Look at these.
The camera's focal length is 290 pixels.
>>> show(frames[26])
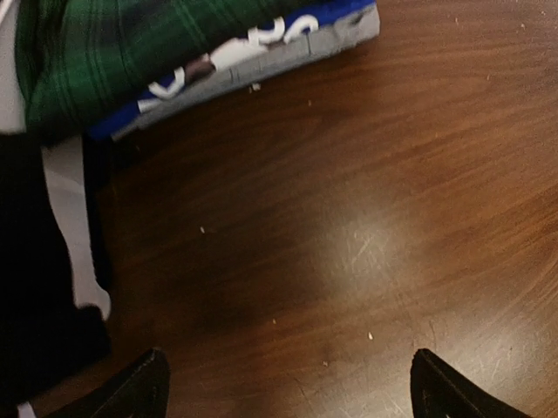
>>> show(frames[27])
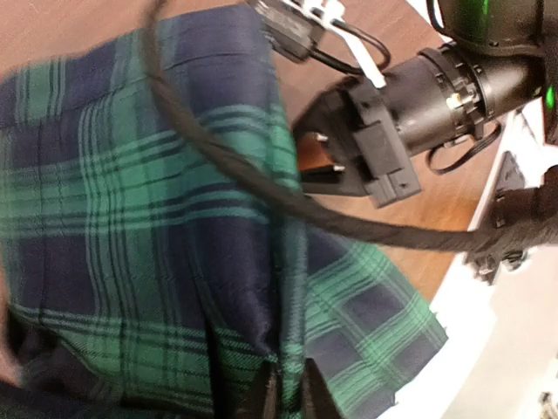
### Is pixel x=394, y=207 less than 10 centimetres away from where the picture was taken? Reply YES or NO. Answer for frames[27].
NO

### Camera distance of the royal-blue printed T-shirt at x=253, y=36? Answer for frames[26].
18 centimetres

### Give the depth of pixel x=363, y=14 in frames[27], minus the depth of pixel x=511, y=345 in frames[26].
10 centimetres

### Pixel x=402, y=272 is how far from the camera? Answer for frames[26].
21 centimetres

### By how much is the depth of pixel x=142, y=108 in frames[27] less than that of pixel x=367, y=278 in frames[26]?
8 centimetres

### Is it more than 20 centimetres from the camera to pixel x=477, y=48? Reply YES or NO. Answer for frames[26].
YES

